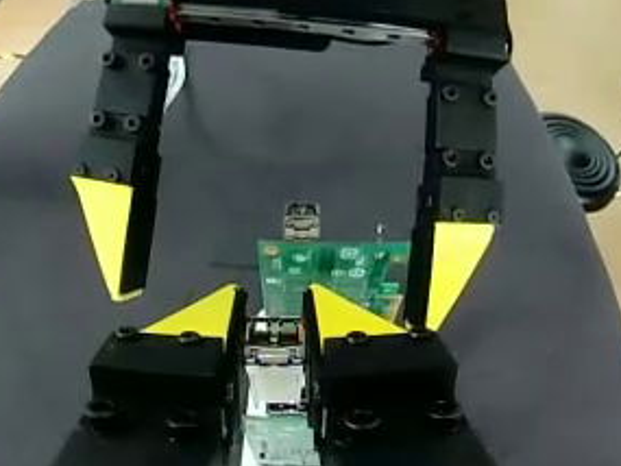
Query: Camera distance of the point at (40, 207) in cm? A rough figure will do. Tell me briefly.
Result: Roughly 38 centimeters from the viewpoint.
Query: Is the point at (227, 29) nearer the camera than the point at (530, 464), or is it the reverse? Tell me briefly.
Result: Looks like the point at (227, 29).
Query: If I drew a straight line from the point at (502, 373) to the point at (218, 125), how long would it be in cm? A rough figure will do. Tell me briefly.
Result: That's roughly 35 centimeters.
Query: How far does the camera sit from the point at (218, 125) in cm? A rough figure will do. Tell me briefly.
Result: 46 centimeters.
Query: How far apart are the point at (227, 29) and the point at (140, 155) in real space, point to point in cm? A rough figure will do. Tell me briefly.
Result: roughly 5 centimeters
Query: From this vantage point, how far off is the point at (199, 321) in cm? A rough figure will do. Tell me briefly.
Result: Approximately 10 centimeters.
Query: Depth reading at the point at (502, 373) in cm? A rough figure will do. Tell me briefly.
Result: Approximately 30 centimeters.
